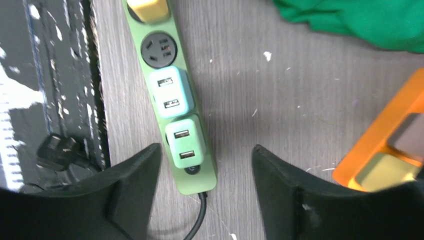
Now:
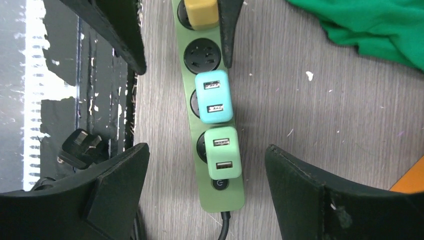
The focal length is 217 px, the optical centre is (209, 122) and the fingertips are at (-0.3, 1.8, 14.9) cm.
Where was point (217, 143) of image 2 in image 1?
[178, 135]
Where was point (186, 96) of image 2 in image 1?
[149, 91]
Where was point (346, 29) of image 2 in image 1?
[294, 8]
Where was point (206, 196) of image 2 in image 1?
[181, 181]
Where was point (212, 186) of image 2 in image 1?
[185, 171]
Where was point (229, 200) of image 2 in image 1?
[202, 182]
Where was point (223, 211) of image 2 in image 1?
[199, 192]
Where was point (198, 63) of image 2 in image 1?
[156, 56]
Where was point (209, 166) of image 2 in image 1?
[174, 157]
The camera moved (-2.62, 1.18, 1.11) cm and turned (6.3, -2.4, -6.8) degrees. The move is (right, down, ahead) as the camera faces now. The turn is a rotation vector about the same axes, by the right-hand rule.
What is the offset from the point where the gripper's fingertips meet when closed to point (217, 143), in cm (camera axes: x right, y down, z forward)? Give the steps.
Same point in image 1: (178, 135)
Lens distortion: small
Without the rotation = (178, 135) rotated by (-6.3, 2.4, 6.8) degrees = (184, 156)
Shift in x = 184 - 217 = -33 px
Pixels from centre = 184 - 209 = -25 px
Depth = (focal length · move right - pixels from centre · move ahead) / shift = (217 · (-2.62) - (-25) · 1.11) / (-33) = (-568.54 - (-27.75)) / (-33) = -540.79 / (-33) = 16.4 cm
Right of the camera = (x - centre x) · depth / focal length = (217 - 209) · 16.4 / 217 = 0.6 cm
Down from the camera = (y - centre y) · depth / focal length = (143 - 122) · 16.4 / 217 = 1.6 cm
Offset = (right, down, depth) - fingertips = (0.6, 1.6, 16.4) - (-0.3, 1.8, 14.9) = (0.9, -0.2, 1.5) cm
Between the fingers? maybe
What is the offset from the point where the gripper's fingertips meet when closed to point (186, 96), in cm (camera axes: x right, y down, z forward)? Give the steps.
Same point in image 1: (149, 91)
Lens distortion: small
Without the rotation = (149, 91) rotated by (-6.3, 2.4, 6.8) degrees = (162, 109)
Shift in x = 162 - 186 = -24 px
Pixels from centre = 162 - 209 = -47 px
Depth = (focal length · move right - pixels from centre · move ahead) / shift = (217 · (-2.62) - (-47) · 1.11) / (-24) = (-568.54 - (-52.17)) / (-24) = -516.37 / (-24) = 21.5 cm
Right of the camera = (x - centre x) · depth / focal length = (186 - 209) · 21.5 / 217 = -2.3 cm
Down from the camera = (y - centre y) · depth / focal length = (96 - 122) · 21.5 / 217 = -2.6 cm
Offset = (right, down, depth) - fingertips = (-2.3, -2.6, 21.5) - (-0.3, 1.8, 14.9) = (-2.0, -4.4, 6.6) cm
Between the fingers? no
